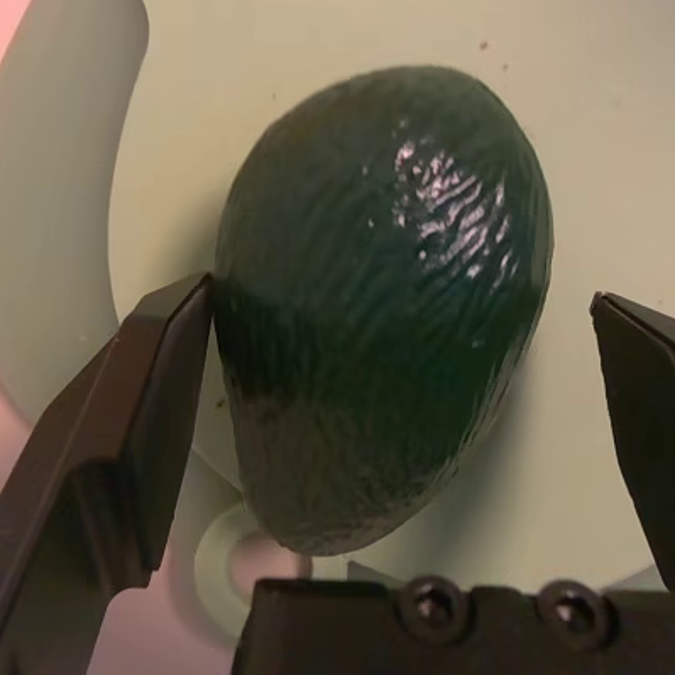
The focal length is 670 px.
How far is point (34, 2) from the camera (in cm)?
16.7
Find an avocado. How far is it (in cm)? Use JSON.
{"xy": [386, 230], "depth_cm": 10.6}
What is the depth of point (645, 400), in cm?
10.5
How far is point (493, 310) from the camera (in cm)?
10.9
